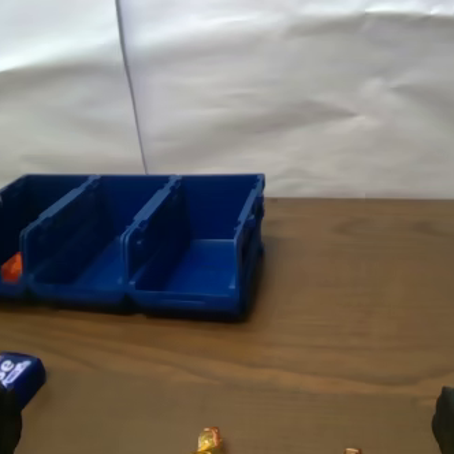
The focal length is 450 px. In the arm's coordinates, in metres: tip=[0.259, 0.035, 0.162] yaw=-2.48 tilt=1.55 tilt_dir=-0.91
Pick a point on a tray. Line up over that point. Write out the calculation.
Tray: pixel (104, 246)
Spot straight below the gripper: below the picture
Error right in the picture ≈ -0.165 m
Error up in the picture ≈ 0.371 m
Picture right, in the arm's axes = (cos(yaw), sin(yaw)) = (cos(-2.48), sin(-2.48)) = (-0.789, -0.614)
Picture up, in the arm's axes = (-sin(yaw), cos(yaw)) = (0.614, -0.789)
Move = error right × picture right + error up × picture up = -0.165 × (-0.789, -0.614) + 0.371 × (0.614, -0.789) = (0.358, -0.191) m
Target = tip + move = (0.259, 0.035) + (0.358, -0.191) = (0.617, -0.156) m
Distance to move = √(0.358² + (-0.191)²) = 0.406 m
Lined up to begin with (within 0.02 m)? 0.406 ≥ 0.02, so no
